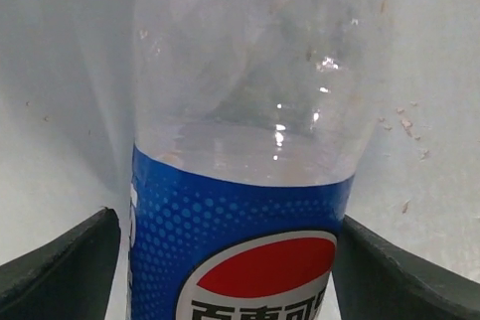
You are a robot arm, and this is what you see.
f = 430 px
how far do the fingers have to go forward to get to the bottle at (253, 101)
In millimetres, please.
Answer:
24 millimetres
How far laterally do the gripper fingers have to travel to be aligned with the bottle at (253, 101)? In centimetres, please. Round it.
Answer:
1 centimetre to the right
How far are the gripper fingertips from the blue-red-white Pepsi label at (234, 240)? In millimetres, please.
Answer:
40 millimetres
